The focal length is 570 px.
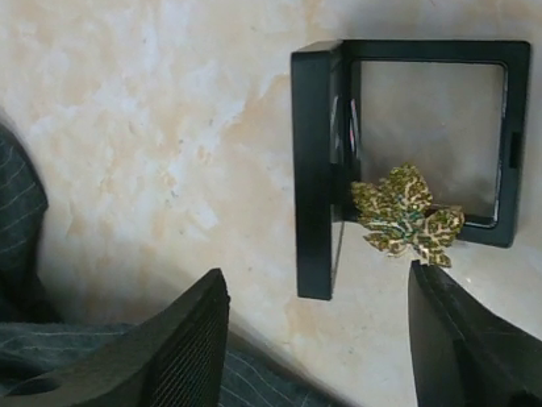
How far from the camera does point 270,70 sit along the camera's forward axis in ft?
0.777

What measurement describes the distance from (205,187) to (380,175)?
92 millimetres

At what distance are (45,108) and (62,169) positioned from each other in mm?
34

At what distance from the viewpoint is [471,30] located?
0.187 metres

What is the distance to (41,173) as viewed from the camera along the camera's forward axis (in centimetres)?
34.6

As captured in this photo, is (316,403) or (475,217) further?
(316,403)

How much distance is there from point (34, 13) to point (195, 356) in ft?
0.871

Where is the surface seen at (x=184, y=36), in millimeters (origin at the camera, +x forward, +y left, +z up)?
(257, 38, 74)

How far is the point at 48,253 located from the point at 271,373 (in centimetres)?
17.4

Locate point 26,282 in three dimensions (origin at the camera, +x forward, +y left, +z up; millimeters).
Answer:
(371, 152, -50)

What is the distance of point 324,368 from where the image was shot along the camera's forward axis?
26.7cm

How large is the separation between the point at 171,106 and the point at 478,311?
0.655 feet

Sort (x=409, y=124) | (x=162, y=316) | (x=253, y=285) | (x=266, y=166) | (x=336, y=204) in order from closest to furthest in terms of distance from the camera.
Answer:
(x=162, y=316) < (x=336, y=204) < (x=409, y=124) < (x=266, y=166) < (x=253, y=285)

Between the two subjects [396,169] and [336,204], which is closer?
[336,204]

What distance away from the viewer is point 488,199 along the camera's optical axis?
200 millimetres

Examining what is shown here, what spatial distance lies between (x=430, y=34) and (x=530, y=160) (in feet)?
0.183

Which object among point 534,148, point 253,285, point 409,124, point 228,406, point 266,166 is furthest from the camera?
point 228,406

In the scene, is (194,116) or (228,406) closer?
(194,116)

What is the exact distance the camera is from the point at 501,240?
193mm

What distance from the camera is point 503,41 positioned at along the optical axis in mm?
175

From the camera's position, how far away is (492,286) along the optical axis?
0.209m

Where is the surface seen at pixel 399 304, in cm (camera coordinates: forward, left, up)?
(23.4, -5.4, -4.2)

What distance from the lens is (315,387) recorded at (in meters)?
0.274
